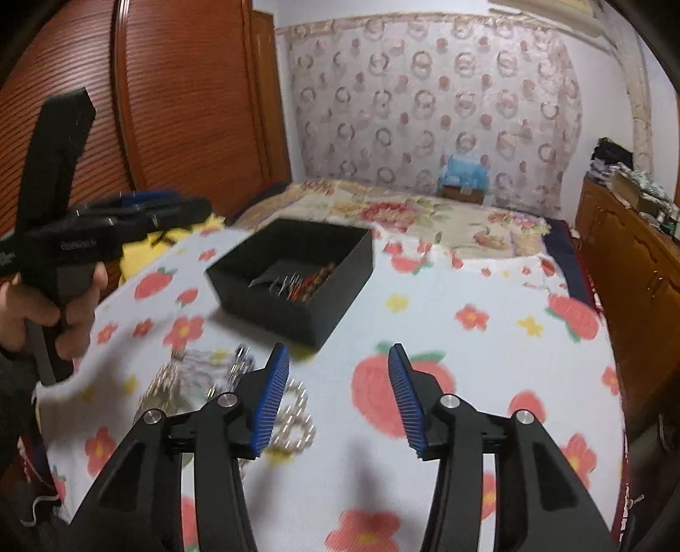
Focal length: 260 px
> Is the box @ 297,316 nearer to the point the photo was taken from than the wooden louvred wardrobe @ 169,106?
yes
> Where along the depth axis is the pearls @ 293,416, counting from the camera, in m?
~0.174 meters
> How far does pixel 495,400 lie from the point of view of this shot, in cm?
~16.1 centimeters
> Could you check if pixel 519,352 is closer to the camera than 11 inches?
yes
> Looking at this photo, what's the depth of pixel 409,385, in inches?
~3.4 inches
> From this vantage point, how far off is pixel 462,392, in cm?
~17.4 centimeters
